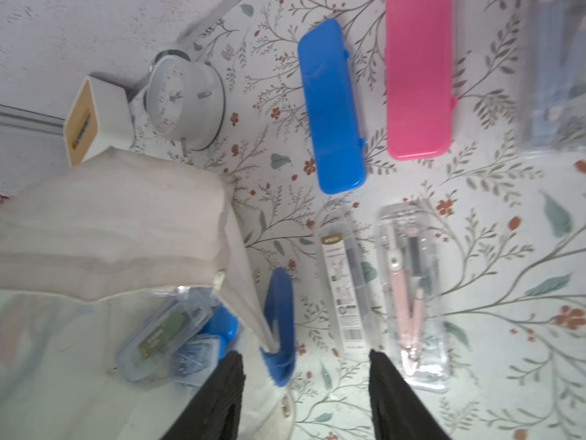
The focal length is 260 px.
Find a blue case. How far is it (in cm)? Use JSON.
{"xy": [322, 52], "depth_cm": 26.6}
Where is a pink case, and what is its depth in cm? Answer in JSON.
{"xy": [419, 52], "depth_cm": 21.6}
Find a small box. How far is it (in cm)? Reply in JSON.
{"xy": [98, 126], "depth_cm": 47.1}
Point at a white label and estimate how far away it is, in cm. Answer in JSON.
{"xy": [332, 243], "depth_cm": 25.9}
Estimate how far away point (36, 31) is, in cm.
39.7
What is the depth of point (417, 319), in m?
0.235
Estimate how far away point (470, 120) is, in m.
0.207
